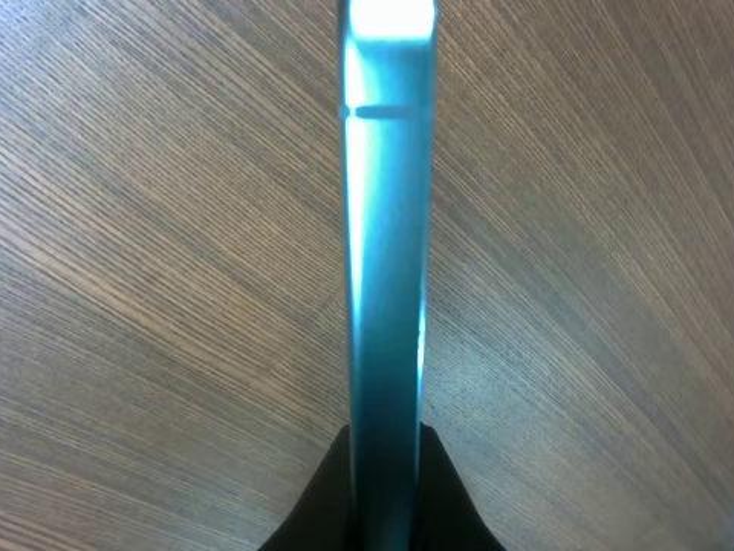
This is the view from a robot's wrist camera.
Compared with the point at [72, 204], is the point at [516, 479] farther from the camera? (yes/no)
Yes.
what is distance of the point at [682, 61] to the camera
Measure in m. Digits only.
0.283
please estimate depth for the point at [483, 69]
Measure in m. Digits only.
0.253
Identify the one closer to the camera: the point at [23, 92] or the point at [687, 159].
point at [23, 92]
What is the distance between the camera and the point at [543, 251] in m? Digits only.
0.300
Please give distance of the point at [682, 61] from the point at [483, 69]. Measure in m. Digits only.
0.132
